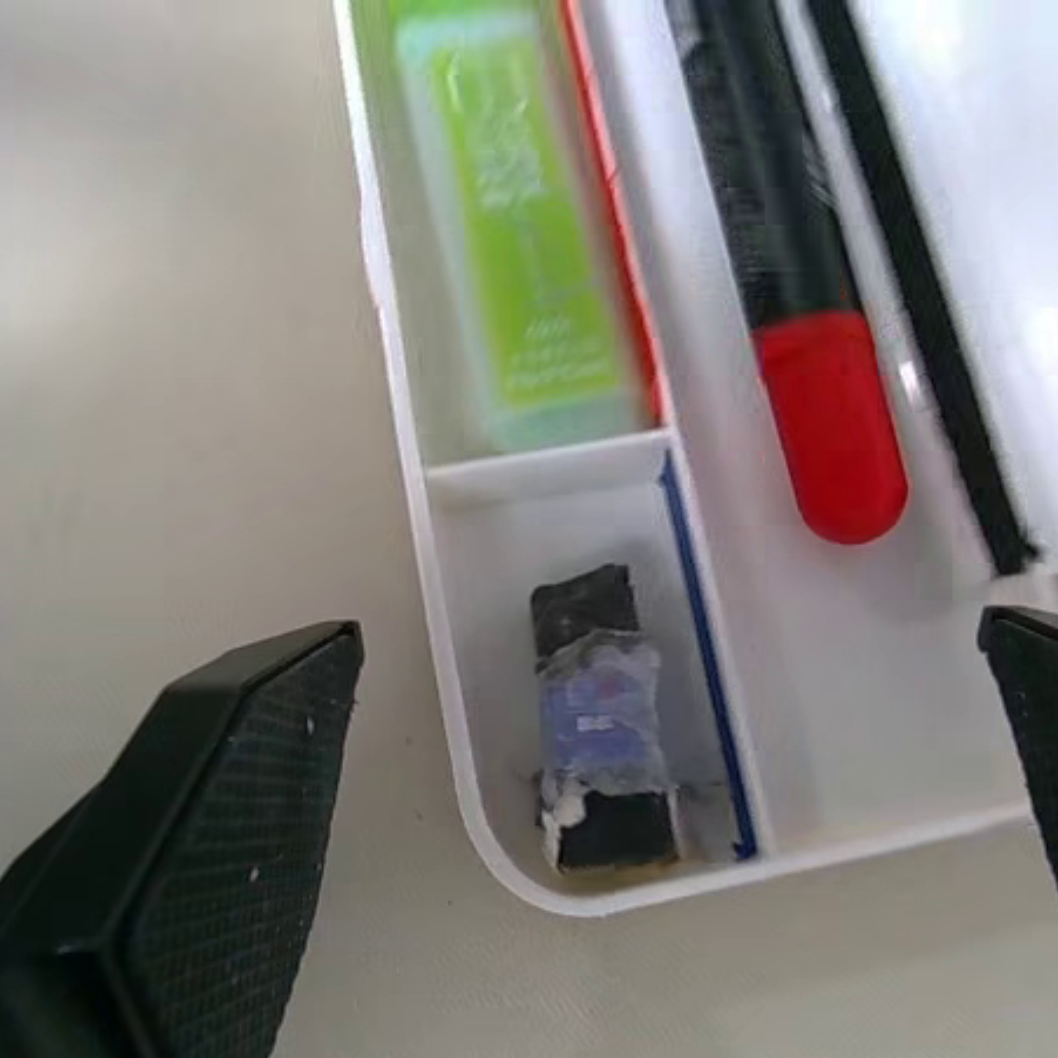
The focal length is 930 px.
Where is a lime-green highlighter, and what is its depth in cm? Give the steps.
Location: (524, 240)
Opposite edges: (436, 231), (590, 200)
Size in the image = sqrt((590 - 436)^2 + (231 - 200)^2) = 157 px
Physical size: about 2.5 cm
Depth = focal length * physical size / size in the image = 930 * 2.5 / 157 = 14.8 cm
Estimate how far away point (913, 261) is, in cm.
15.1
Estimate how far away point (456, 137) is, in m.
0.15
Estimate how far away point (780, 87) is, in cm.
15.1
